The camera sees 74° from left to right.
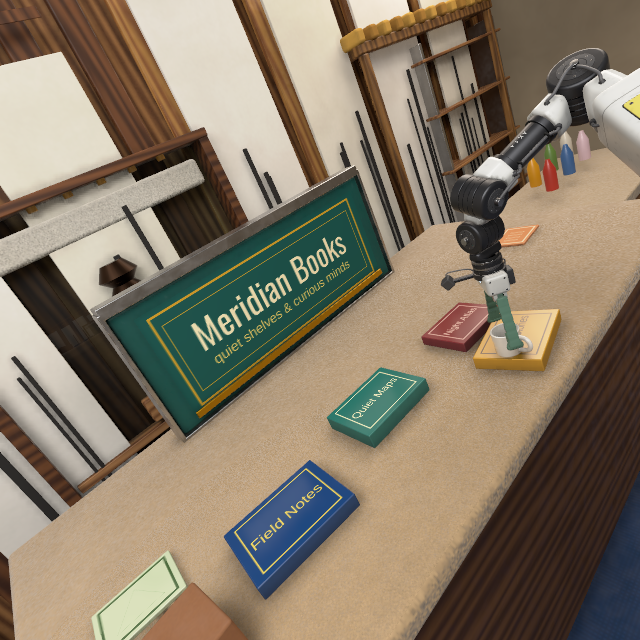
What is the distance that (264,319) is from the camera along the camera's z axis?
148.6 cm

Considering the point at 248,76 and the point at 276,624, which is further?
the point at 248,76

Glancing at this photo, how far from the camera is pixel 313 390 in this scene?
1.29m

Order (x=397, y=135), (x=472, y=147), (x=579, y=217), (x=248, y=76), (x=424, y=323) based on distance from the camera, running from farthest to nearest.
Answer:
1. (x=472, y=147)
2. (x=397, y=135)
3. (x=248, y=76)
4. (x=579, y=217)
5. (x=424, y=323)

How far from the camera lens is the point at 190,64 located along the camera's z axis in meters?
1.96

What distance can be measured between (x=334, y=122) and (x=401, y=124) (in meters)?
0.61

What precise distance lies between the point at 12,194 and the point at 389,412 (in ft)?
5.26

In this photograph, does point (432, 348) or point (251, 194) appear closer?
point (432, 348)

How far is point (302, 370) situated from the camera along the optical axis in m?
1.43

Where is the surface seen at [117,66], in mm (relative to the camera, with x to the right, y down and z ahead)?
(-912, -1142, 1902)

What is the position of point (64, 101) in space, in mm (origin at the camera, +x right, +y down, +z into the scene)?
(-1011, -864, 1669)

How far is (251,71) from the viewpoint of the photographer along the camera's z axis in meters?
2.16

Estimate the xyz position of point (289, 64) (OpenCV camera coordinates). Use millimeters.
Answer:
(-166, -1388, 2293)

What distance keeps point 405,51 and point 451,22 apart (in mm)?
483

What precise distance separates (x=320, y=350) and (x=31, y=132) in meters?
1.38

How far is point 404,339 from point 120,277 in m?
1.21

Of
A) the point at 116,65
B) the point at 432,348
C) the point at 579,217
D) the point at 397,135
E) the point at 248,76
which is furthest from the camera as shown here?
the point at 397,135

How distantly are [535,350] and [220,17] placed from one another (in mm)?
2101

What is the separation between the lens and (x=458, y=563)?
0.71 m

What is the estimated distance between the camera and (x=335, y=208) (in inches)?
64.95

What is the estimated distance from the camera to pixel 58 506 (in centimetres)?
175.6

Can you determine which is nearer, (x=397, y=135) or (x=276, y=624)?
(x=276, y=624)

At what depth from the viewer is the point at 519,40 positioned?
13.460ft
